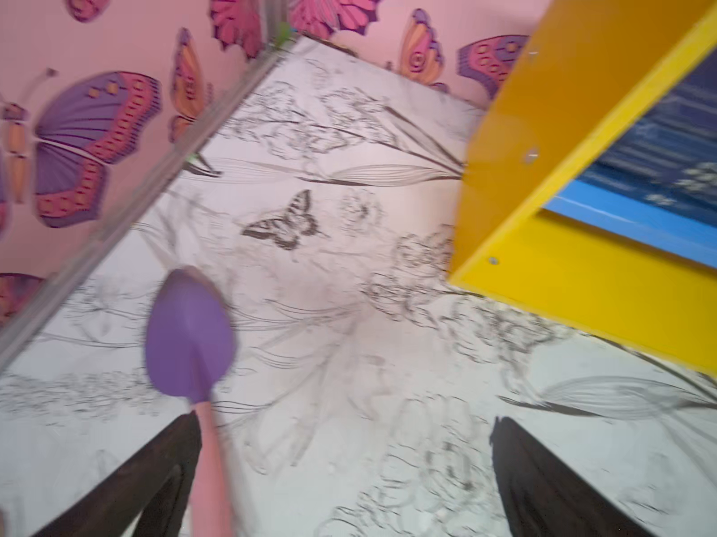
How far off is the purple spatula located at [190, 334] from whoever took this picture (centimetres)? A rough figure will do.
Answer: 26 centimetres
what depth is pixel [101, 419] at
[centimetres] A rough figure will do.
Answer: 23 centimetres
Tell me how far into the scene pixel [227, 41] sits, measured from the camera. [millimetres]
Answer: 423 millimetres
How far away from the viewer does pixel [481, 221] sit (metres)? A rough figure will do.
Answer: 0.28 metres
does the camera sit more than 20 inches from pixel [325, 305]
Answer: no
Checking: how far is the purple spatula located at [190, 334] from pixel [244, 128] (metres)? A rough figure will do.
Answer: 0.25 metres
